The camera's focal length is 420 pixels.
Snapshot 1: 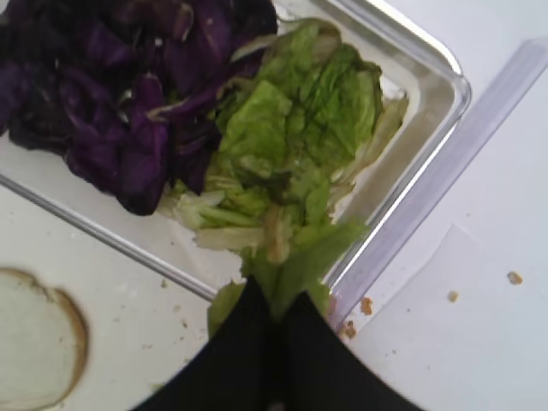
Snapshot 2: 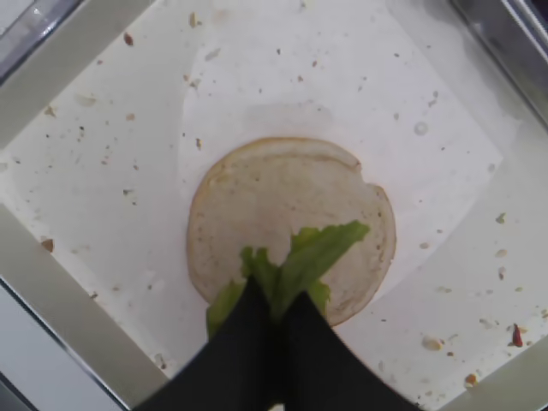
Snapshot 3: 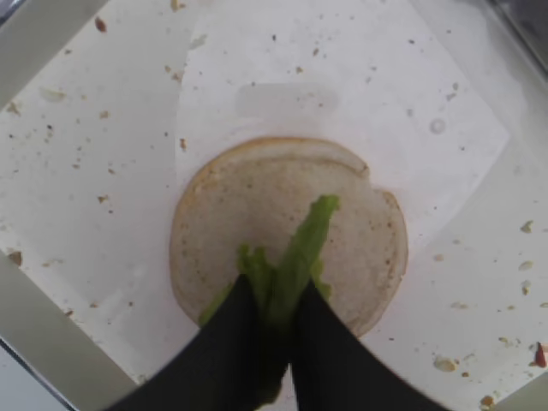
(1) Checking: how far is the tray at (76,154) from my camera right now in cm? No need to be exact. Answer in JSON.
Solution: {"estimate_cm": 17}
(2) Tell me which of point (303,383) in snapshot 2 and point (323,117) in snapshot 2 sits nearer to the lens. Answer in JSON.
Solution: {"estimate": "point (303,383) in snapshot 2"}
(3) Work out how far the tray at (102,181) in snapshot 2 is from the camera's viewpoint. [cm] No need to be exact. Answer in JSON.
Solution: {"estimate_cm": 20}
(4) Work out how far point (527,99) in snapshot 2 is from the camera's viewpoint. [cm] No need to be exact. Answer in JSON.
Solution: {"estimate_cm": 18}
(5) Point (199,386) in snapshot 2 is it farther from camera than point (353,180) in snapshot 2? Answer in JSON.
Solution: {"estimate": false}
